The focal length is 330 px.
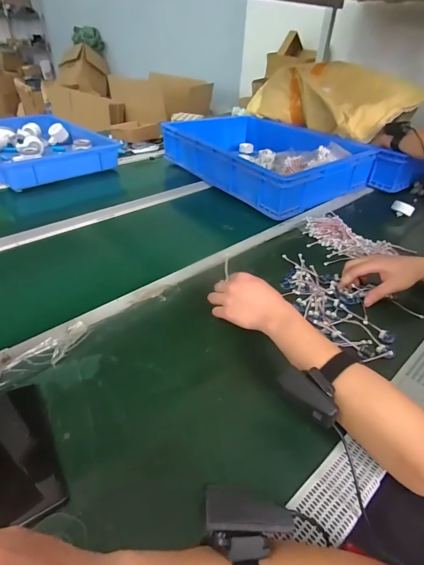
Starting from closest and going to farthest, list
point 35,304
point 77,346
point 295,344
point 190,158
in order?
point 295,344, point 77,346, point 190,158, point 35,304

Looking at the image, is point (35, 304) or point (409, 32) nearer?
point (35, 304)

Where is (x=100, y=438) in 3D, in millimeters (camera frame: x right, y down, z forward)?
(-130, 182, 383)

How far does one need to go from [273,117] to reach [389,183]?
52.8cm

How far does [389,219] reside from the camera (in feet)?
3.29

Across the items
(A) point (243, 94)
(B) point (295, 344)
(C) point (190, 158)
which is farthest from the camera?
(A) point (243, 94)

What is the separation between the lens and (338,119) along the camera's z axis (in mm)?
1047

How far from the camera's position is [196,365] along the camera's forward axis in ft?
1.57

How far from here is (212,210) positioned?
3.471 feet

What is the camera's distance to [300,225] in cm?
81.0

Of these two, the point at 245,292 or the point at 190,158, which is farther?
the point at 190,158

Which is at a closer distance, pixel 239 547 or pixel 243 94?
pixel 239 547

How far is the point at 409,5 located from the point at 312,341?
1763mm

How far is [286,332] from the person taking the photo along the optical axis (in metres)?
0.43

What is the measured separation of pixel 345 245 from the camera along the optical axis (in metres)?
0.75

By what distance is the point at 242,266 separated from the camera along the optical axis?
668 millimetres

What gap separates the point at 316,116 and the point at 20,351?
1.11 metres

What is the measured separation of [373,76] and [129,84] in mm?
1749

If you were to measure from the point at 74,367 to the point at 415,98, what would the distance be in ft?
4.08

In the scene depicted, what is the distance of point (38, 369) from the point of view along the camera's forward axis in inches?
17.55

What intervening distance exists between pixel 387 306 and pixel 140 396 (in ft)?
1.54

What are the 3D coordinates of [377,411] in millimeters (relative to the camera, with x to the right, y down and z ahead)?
(170, 133, 338)

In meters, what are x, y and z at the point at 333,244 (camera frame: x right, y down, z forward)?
(0.278, -0.086, 0.753)
